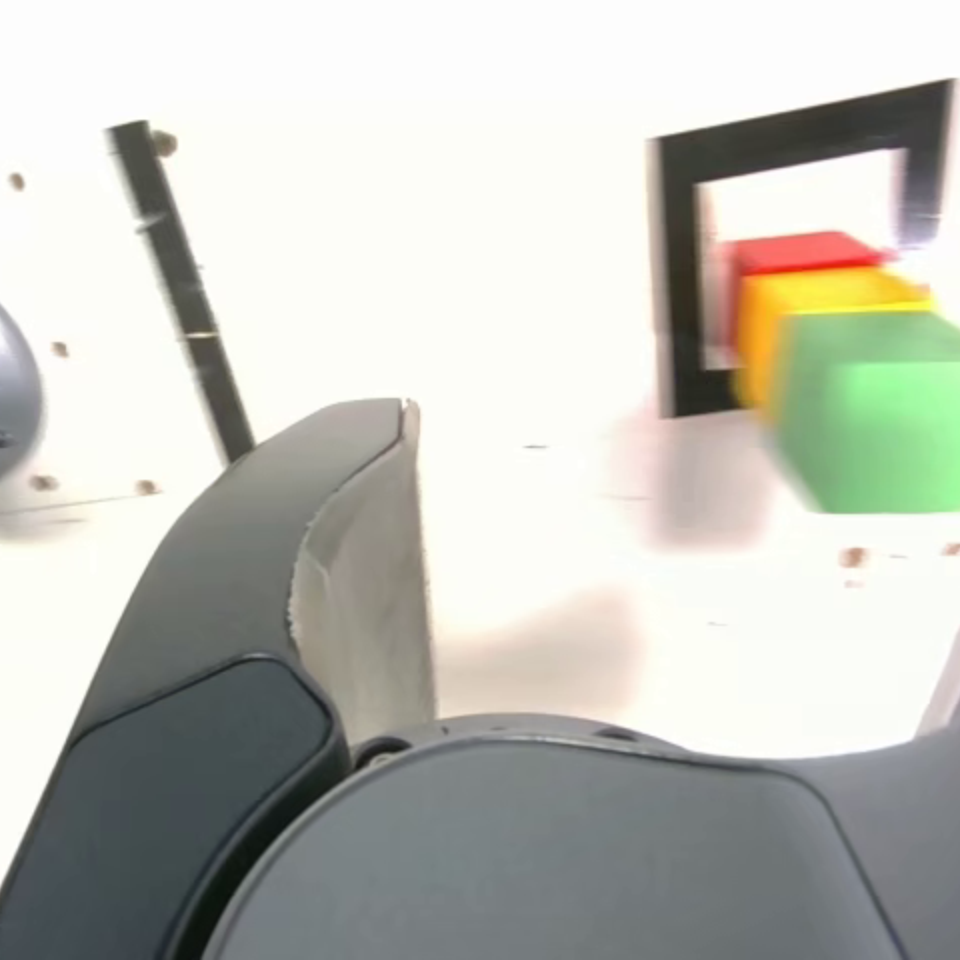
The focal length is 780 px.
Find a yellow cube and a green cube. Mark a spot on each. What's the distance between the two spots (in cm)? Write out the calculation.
Yellow cube: at (775, 299), depth ≈ 22.8 cm
Green cube: at (891, 401), depth ≈ 18.5 cm
Difference in the image plane ≈ 3.5 cm
Depth difference = 22.8 - 18.5 = 4.3 cm
Distance = √(difference in the image plane² + depth difference²) = √(3.5² + 4.3²) = 5.5 cm
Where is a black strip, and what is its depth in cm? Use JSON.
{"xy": [163, 229], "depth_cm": 29.9}
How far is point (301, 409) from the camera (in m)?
0.33
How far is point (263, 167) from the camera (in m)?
0.28
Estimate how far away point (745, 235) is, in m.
0.28
